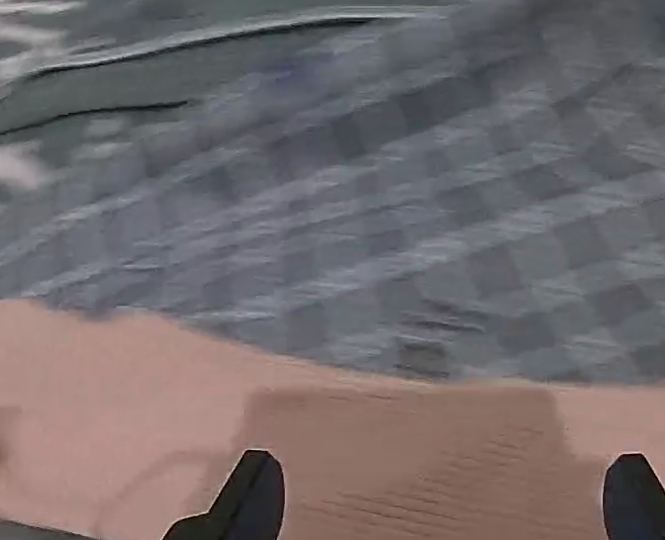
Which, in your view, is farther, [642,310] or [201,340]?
[201,340]

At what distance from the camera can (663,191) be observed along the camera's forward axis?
10.47 inches

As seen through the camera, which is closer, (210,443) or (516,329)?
(210,443)

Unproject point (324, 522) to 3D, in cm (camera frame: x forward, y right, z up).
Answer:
(17.0, -0.4, -7.4)

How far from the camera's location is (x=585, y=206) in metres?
0.276

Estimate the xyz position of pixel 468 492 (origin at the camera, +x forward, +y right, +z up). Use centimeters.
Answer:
(16.7, 3.8, -6.5)

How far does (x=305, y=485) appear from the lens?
18.4cm

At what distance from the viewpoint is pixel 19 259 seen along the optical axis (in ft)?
1.308

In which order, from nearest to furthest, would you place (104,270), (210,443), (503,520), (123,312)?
1. (503,520)
2. (210,443)
3. (123,312)
4. (104,270)

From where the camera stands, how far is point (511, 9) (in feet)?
1.062

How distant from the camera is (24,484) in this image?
0.227 metres

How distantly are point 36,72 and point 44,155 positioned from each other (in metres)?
0.070

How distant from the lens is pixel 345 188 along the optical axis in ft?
1.171

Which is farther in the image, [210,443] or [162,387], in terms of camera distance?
[162,387]

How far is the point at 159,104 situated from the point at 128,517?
299mm

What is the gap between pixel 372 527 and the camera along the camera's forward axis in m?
0.165

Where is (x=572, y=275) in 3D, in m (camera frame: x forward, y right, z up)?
(0.249, 0.103, -0.002)

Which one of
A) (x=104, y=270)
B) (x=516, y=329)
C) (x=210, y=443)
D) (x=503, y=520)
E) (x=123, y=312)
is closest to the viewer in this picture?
(x=503, y=520)

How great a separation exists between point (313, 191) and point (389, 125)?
60 mm

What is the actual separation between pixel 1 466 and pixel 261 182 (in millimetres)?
222

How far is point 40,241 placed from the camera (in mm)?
397

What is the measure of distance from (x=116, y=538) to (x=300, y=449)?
0.074 metres

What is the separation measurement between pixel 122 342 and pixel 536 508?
0.189m
